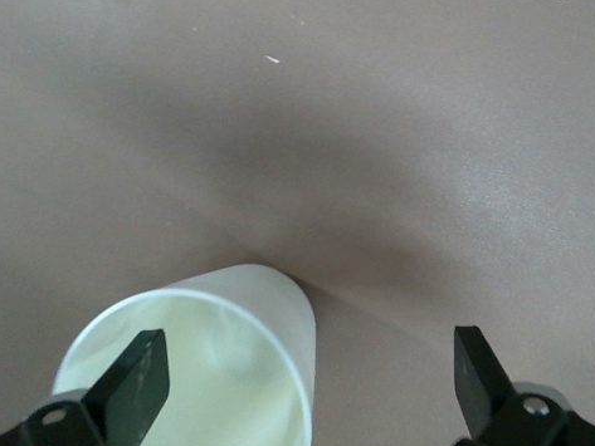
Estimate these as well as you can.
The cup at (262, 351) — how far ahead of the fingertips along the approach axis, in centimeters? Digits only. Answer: 4.7
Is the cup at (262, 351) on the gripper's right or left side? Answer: left
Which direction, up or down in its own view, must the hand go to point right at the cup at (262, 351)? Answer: down
